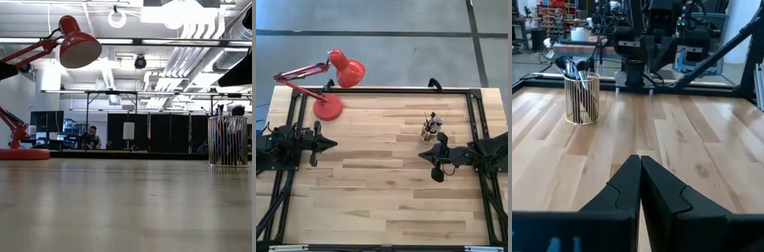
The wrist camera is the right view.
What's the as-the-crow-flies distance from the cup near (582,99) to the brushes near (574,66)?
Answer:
7.5 cm
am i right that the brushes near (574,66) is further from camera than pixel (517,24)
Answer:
no
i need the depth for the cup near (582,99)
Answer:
49.5 cm
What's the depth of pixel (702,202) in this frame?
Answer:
6.5 cm
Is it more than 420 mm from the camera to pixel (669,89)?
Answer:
yes
